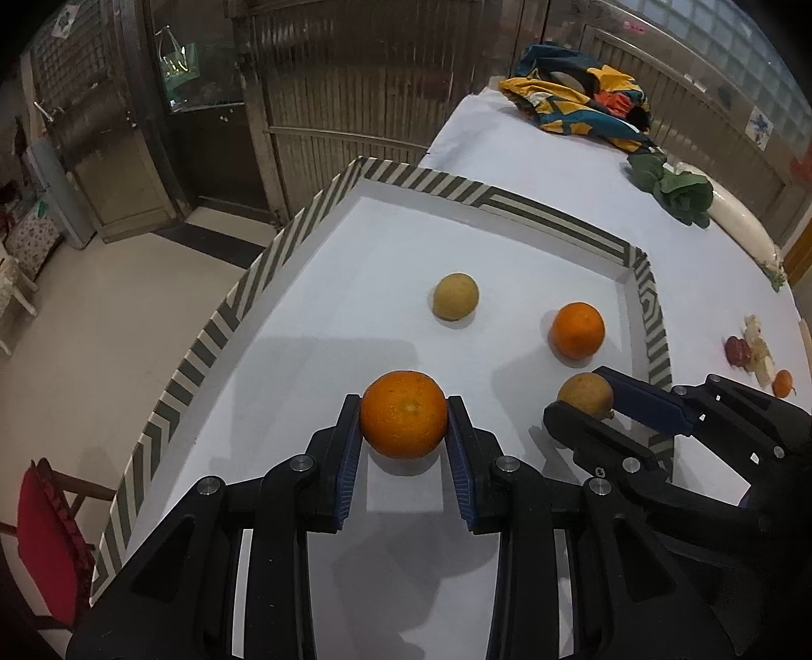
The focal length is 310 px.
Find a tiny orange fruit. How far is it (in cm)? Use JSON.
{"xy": [404, 413], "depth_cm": 10.2}
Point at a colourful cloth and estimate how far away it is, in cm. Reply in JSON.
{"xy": [559, 108], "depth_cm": 33.2}
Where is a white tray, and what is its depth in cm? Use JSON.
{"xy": [345, 315], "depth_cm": 17.1}
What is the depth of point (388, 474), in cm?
12.8
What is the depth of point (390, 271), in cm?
18.9
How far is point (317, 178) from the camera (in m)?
0.93
